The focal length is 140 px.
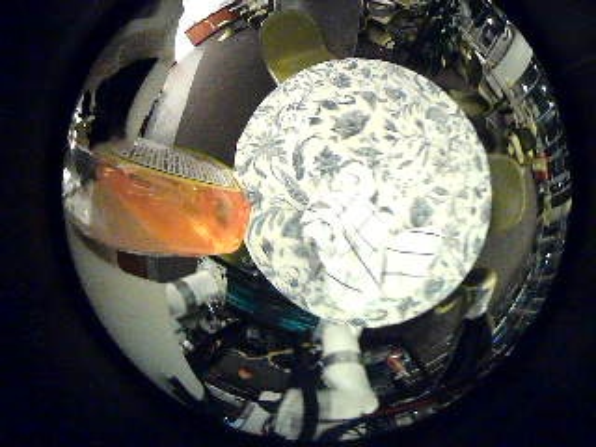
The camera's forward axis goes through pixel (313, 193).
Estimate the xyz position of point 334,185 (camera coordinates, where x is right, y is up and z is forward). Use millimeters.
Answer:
(44, 1, 347)

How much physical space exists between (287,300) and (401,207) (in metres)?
0.42

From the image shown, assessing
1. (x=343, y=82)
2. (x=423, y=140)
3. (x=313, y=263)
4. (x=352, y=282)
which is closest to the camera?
(x=352, y=282)

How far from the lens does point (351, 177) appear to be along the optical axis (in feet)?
1.15

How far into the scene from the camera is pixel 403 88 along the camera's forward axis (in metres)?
0.41

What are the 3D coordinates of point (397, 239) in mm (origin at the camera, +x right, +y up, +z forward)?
(193, -127, 293)

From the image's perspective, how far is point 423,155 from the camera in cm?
34.9

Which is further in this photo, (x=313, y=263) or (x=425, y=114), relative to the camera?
(x=425, y=114)

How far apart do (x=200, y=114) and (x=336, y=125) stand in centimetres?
195.1

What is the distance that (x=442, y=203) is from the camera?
317 mm

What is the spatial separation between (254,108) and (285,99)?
109.4 cm

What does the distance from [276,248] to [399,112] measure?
542mm

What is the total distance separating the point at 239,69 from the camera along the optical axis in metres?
1.46

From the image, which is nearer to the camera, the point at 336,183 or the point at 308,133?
the point at 336,183

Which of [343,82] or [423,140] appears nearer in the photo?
[423,140]

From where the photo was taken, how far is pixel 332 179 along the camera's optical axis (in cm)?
35.1

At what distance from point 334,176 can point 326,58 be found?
1.18 metres

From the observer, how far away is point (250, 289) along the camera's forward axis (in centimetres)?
35.3

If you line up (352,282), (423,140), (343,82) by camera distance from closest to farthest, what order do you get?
(352,282)
(423,140)
(343,82)

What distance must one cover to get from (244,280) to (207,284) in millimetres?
132

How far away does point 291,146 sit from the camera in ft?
1.22

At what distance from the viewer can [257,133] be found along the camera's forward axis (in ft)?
1.26

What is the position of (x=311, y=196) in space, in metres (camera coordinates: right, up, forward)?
(-0.011, -0.026, 0.341)
